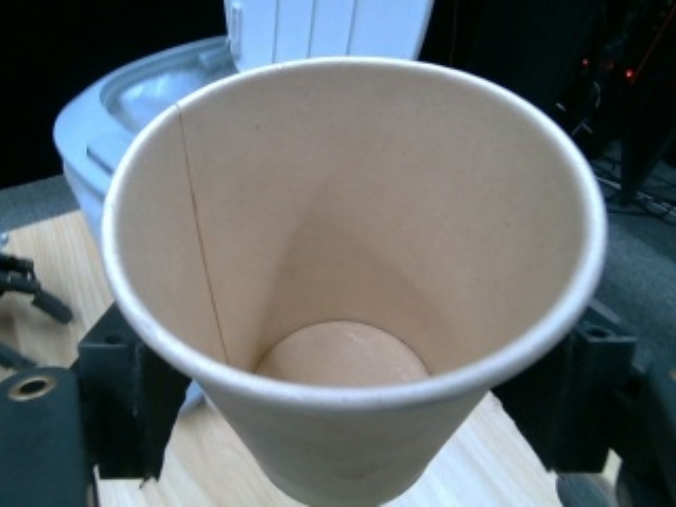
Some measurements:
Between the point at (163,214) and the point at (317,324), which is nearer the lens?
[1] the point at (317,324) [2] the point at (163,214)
[2] the point at (163,214)
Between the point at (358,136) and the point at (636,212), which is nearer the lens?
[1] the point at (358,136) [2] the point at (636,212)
[1] the point at (358,136)
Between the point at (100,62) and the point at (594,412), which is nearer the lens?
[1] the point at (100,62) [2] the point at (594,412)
[2] the point at (594,412)
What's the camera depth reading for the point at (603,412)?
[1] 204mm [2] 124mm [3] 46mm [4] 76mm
[4] 76mm
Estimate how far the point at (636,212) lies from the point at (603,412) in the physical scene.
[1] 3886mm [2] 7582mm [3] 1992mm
[3] 1992mm
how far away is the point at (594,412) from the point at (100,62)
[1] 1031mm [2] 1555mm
[2] 1555mm
